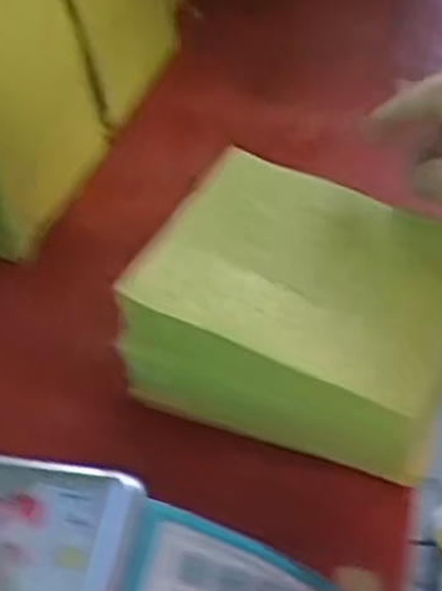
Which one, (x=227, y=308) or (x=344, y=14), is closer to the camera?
(x=227, y=308)

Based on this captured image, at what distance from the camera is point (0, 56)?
539 mm

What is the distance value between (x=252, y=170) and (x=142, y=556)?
21.0 centimetres

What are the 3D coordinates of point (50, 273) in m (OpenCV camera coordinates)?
(-0.101, -0.011, 0.527)

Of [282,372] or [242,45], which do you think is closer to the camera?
[282,372]

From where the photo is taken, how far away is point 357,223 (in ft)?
1.42

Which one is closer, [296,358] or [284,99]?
[296,358]

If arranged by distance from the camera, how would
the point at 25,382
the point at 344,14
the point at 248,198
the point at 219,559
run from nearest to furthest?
the point at 219,559
the point at 248,198
the point at 25,382
the point at 344,14

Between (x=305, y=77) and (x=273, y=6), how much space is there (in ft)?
0.17

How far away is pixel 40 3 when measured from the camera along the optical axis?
0.52 meters

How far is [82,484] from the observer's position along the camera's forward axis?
332 mm

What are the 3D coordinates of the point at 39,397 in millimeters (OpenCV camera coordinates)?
(-99, 57, 474)

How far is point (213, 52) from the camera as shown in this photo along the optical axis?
2.182ft

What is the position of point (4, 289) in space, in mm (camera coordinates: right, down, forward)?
(-126, -1, 519)

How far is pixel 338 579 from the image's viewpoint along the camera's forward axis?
1.327 feet

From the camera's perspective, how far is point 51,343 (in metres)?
0.49

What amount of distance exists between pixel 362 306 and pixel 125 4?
344mm

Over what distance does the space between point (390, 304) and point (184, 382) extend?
0.11 meters

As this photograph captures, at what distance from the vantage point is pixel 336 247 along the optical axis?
16.67 inches

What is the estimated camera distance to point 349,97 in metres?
0.65

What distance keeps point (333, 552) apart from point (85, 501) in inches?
5.79

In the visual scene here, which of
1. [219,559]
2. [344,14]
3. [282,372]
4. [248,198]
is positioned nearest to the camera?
[219,559]

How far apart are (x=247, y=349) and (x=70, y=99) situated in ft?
0.84
